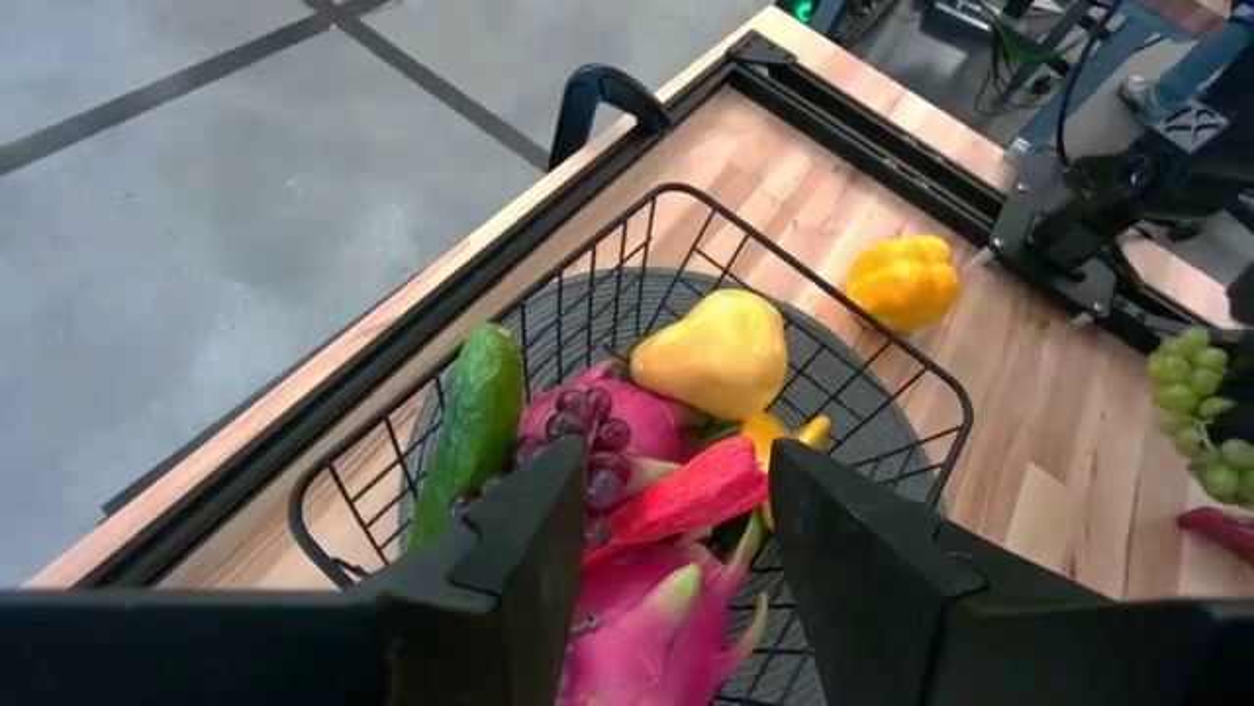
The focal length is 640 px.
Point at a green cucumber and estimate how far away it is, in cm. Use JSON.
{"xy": [471, 424], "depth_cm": 28.6}
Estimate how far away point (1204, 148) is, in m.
0.482
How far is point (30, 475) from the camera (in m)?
1.162
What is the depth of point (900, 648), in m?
0.066
